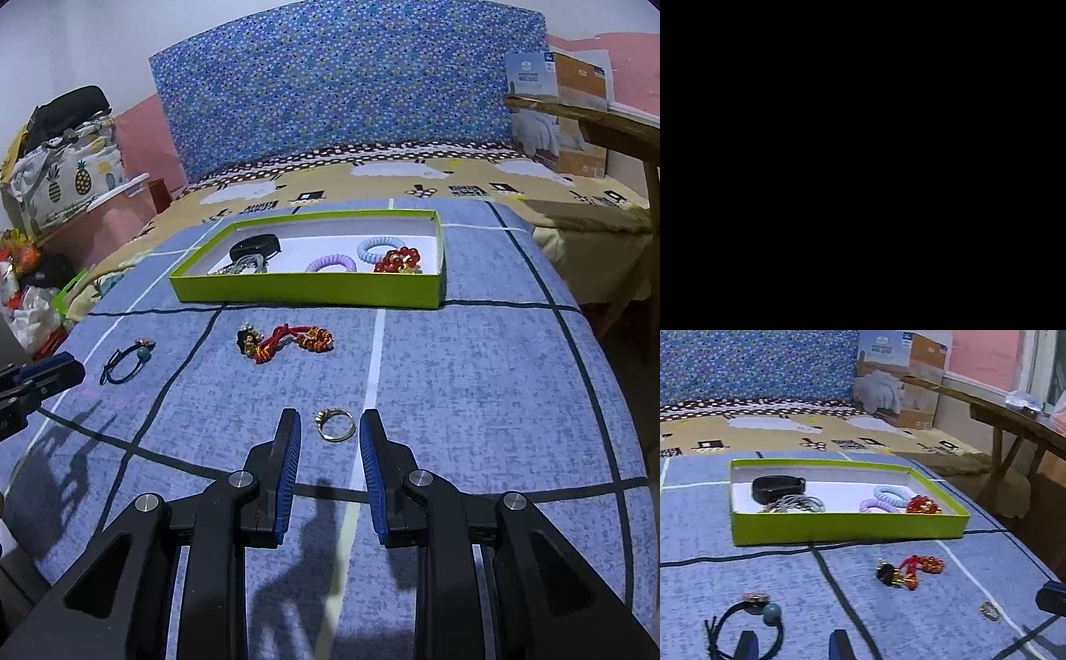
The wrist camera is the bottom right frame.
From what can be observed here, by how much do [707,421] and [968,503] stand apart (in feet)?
3.08

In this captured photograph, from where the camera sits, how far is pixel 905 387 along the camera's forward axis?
1.36 m

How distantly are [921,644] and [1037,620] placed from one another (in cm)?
16.1

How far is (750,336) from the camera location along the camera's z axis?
4.007ft

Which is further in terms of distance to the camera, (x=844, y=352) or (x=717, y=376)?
(x=844, y=352)

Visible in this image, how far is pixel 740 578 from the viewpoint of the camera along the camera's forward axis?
7.96 inches

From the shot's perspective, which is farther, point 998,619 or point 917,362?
point 917,362

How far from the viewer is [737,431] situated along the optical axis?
0.87 m

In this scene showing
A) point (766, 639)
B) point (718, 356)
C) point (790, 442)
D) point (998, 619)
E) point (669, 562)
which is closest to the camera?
point (766, 639)

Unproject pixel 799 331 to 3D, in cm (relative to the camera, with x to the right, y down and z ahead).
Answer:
(-26.8, -89.4, 135.2)

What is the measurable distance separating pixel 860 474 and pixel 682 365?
3.956 feet

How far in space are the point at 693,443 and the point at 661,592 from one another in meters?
0.67

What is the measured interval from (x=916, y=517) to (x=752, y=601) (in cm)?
19.2

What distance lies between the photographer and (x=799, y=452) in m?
0.52

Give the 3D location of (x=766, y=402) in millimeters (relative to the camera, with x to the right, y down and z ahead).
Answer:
(-461, -493, 1374)

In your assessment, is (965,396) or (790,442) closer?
(965,396)

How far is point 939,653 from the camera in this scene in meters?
0.18

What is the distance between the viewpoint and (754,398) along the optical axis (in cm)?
137.8

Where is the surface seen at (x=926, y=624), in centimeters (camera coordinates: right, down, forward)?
(5.4, 9.8, 20.8)

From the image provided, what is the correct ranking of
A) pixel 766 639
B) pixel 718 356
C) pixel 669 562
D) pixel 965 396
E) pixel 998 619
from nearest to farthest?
pixel 766 639
pixel 669 562
pixel 998 619
pixel 965 396
pixel 718 356

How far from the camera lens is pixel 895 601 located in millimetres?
223

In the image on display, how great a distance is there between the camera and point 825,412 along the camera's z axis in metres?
1.42

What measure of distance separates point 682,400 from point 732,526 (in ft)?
4.21
